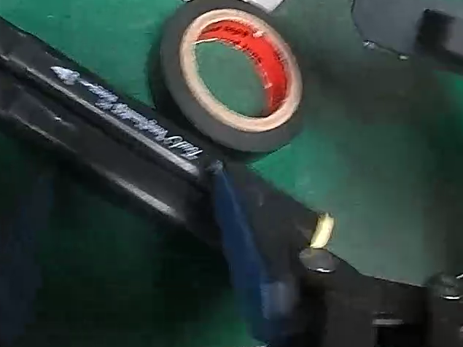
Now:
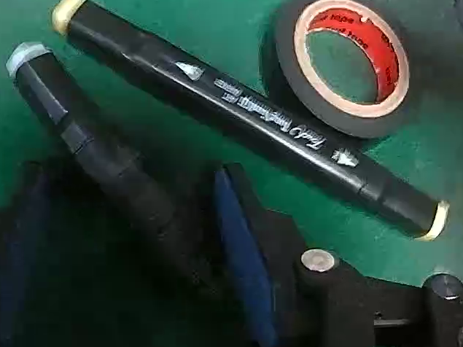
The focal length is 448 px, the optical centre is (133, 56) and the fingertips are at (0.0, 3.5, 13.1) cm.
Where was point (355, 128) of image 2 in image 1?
[236, 141]
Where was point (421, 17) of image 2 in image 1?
[320, 37]
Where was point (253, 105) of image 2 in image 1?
[128, 112]
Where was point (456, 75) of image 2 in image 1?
[349, 96]
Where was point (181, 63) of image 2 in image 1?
[57, 66]
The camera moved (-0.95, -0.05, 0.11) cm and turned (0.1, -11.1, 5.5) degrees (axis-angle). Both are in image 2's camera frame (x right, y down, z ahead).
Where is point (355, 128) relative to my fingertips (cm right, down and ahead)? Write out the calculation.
Same point in image 1: (236, 141)
Lens distortion: too large to triangulate
Depth ≈ 12.7 cm
Right of the camera ≈ 6.9 cm
Down from the camera ≈ 2.3 cm
Offset = (right, down, depth) - fingertips = (6.9, 2.3, 12.7) - (0.0, 3.5, 13.1) = (6.9, -1.2, -0.4) cm
Between the fingers? no
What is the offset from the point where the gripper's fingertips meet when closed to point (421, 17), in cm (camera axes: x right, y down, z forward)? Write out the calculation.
Same point in image 1: (320, 37)
Lens distortion: too large to triangulate
Depth ≈ 17.4 cm
Right of the camera ≈ 13.1 cm
Down from the camera ≈ -1.8 cm
Offset = (right, down, depth) - fingertips = (13.1, -1.8, 17.4) - (0.0, 3.5, 13.1) = (13.1, -5.3, 4.3) cm
Between the fingers? no
